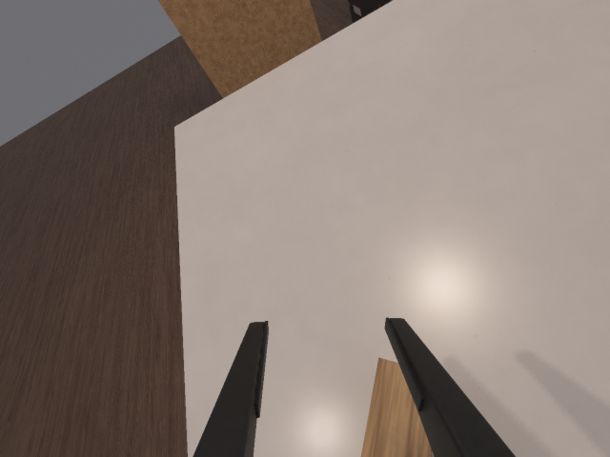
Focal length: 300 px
### How far away from the fingertips is the block @ (394, 417)? Give it in cm. Leave out the unit.
8.6

### Give me the in-plane correction for aiming the gripper at the spot at pixel (577, 29). Give it in cm. Leave out the unit. Count left and down as positive.
[-27.6, -13.5]

### Does the spot at pixel (500, 376) lie left or right of the jaws?
right

### How much more forward travel do the fingers need to be level with the spot at pixel (275, 182)? Give it in cm. Leave out the unit.
25.6

### If the hand keeps moving straight where it points, how far until the fingertips are level with the spot at pixel (500, 376)? Give it in cm. Leave out the unit.
4.4

